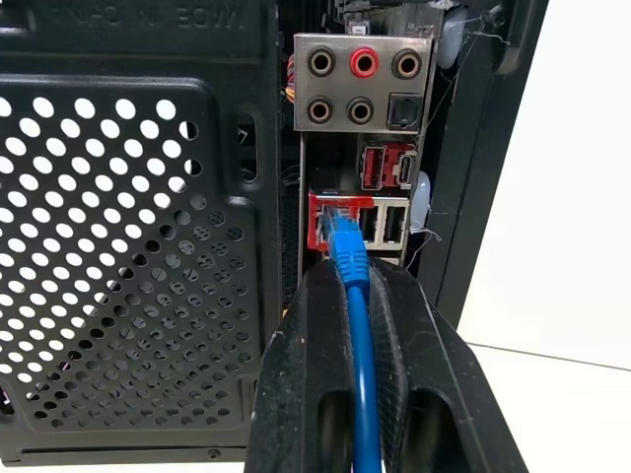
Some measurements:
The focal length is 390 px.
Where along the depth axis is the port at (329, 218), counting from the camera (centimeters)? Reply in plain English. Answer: Along the camera's viewing axis, the port at (329, 218) is 11.8 centimeters out.
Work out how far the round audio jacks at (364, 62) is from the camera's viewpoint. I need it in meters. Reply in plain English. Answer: The estimated depth of the round audio jacks at (364, 62) from the camera is 0.102 meters.
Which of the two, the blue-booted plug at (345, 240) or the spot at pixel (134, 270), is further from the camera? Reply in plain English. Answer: Of the blue-booted plug at (345, 240) and the spot at pixel (134, 270), the more remote from the camera is the spot at pixel (134, 270).
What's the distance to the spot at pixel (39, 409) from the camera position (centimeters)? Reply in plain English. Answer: The distance between the lens and the spot at pixel (39, 409) is 15.3 centimeters.
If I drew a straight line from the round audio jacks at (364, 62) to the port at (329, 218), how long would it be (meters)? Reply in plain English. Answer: Measured point to point, the round audio jacks at (364, 62) and the port at (329, 218) are 0.044 meters apart.
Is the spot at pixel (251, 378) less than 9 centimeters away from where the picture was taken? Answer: No
